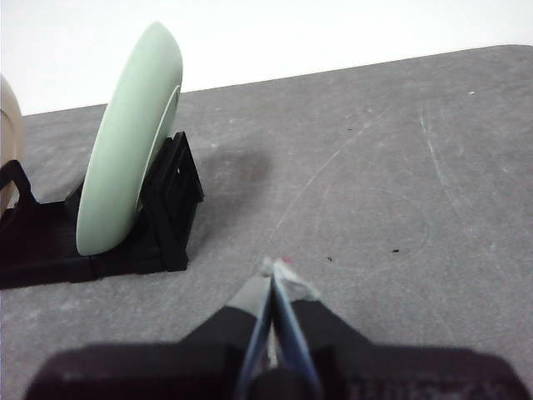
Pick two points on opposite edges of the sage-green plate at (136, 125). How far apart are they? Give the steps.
Physical size ~ 17.4 cm
Opposite edges: (85, 254), (171, 34)
Size in pixels = sqrt((171 - 85)**2 + (254 - 34)**2) = 236 px
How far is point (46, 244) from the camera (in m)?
0.375
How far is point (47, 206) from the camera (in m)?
0.410
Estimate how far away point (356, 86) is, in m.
0.633
